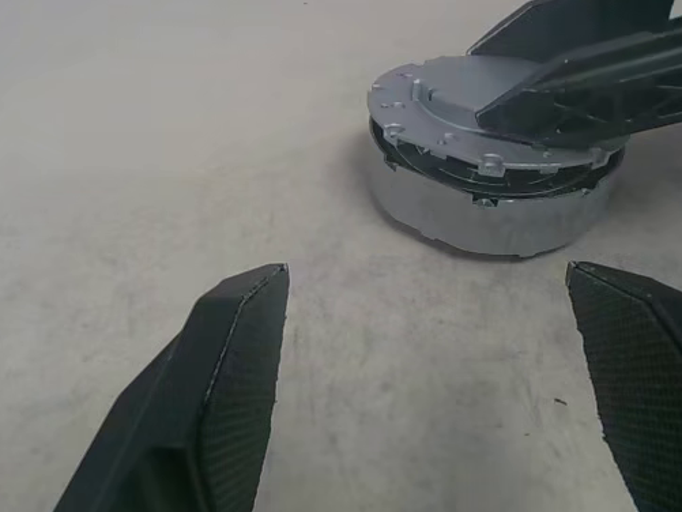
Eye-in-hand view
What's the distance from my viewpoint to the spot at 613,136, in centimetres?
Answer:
14.2
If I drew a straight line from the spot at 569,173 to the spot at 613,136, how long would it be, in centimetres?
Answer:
1.5
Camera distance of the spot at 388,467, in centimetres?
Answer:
12.1
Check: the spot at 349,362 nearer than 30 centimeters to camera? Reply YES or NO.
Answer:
YES.
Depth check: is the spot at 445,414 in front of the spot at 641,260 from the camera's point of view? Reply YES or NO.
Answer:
YES.
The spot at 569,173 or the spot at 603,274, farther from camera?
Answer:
spot at 569,173
